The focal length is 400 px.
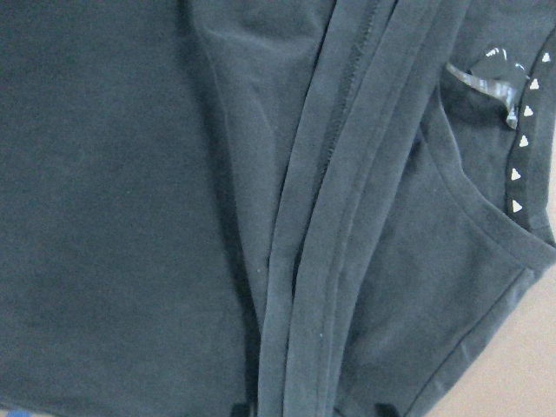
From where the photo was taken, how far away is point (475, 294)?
0.721 feet

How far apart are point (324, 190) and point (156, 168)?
0.08 meters

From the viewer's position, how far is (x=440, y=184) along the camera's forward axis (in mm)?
224

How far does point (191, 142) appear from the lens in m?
0.20

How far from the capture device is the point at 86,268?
18.5 centimetres

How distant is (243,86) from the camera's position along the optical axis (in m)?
0.20

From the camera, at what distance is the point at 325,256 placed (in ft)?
0.66

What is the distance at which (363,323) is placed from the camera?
0.692ft

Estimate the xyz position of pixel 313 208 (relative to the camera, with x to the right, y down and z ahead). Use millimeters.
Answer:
(17, 1, 205)

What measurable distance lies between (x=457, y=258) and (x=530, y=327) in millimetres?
62

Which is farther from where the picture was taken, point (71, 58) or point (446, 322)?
point (446, 322)

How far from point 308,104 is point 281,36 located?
0.04 meters

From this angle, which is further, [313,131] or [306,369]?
[313,131]

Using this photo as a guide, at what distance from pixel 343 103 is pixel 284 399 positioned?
0.492 feet

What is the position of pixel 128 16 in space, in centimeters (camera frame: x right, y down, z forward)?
(-7.5, -9.4, 19.8)

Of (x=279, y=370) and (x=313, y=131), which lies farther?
(x=313, y=131)

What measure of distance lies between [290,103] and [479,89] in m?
0.11

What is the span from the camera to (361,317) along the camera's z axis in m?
0.21

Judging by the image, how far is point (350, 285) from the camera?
20.3 centimetres

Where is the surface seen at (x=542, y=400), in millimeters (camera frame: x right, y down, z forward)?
(150, 110, 227)

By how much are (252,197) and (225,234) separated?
2.3cm
